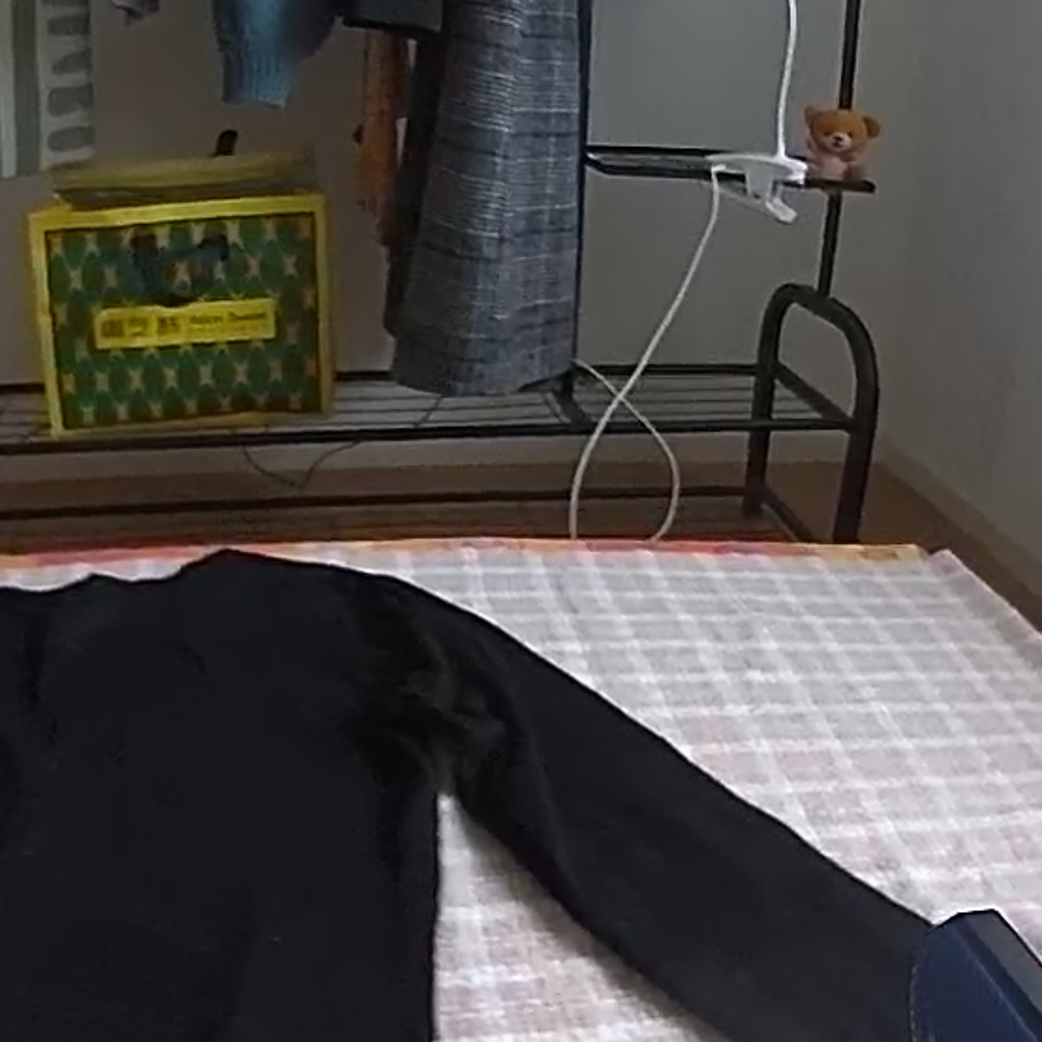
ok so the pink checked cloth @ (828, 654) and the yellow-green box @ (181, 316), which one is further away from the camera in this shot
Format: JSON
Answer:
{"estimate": "yellow-green box"}
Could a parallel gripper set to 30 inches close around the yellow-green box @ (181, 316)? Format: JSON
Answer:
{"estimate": true}
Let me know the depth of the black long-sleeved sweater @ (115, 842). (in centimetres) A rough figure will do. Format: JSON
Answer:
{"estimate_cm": 54}
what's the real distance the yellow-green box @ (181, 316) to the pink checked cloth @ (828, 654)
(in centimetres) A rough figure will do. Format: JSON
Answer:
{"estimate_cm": 80}
